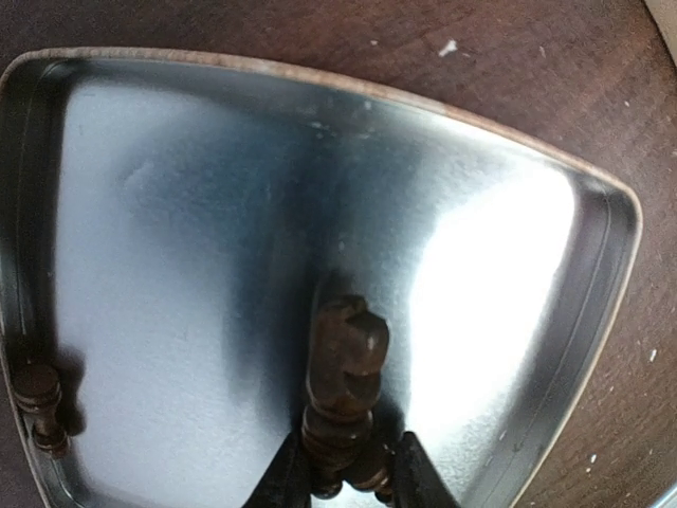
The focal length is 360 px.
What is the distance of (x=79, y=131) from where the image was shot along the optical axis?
0.222ft

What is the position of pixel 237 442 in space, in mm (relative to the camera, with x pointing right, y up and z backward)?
(-33, -53, -93)

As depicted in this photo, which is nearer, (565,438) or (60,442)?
(60,442)

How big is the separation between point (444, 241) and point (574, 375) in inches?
2.43

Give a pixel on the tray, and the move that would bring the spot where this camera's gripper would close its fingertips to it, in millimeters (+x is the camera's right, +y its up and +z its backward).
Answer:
[160,127], offset (-44, 84, 23)

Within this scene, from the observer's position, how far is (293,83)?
0.07 metres

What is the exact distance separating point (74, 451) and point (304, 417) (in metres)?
0.10

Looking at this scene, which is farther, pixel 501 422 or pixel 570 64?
pixel 501 422

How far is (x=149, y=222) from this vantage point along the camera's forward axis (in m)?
0.07

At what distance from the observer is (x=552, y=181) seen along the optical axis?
8.0 centimetres

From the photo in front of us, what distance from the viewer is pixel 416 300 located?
85 mm

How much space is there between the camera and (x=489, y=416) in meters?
0.10

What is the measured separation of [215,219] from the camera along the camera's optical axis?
0.251 ft

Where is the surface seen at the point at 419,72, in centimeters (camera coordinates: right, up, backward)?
(1.7, 4.4, -7.3)

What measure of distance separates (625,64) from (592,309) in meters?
0.08

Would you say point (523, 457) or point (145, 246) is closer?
point (145, 246)

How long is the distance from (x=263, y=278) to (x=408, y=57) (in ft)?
0.20

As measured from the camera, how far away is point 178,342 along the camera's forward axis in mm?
84
